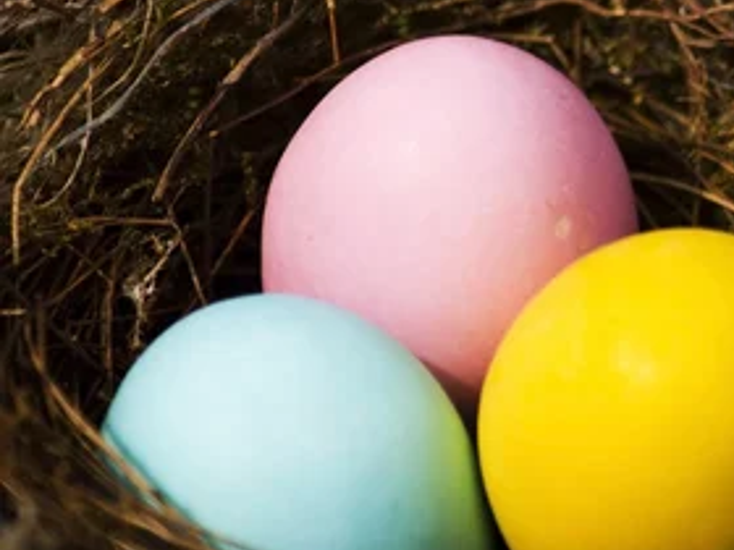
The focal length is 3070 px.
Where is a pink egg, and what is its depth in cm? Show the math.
Position in the image: (444, 197)
Edges: (263, 273), (606, 127)
Size in the image = sqrt((606 - 263)^2 + (273 - 127)^2) = 373 px
True size ≈ 4.6 cm
Depth = focal length * true size / size in the image = 3070 * 4.6 / 373 = 37.9 cm
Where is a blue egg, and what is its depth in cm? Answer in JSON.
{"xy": [313, 451], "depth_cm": 34.4}
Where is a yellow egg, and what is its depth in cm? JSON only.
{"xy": [669, 420], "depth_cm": 33.9}
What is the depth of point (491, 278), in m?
0.373
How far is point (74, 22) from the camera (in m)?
0.377
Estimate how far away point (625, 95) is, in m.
0.417
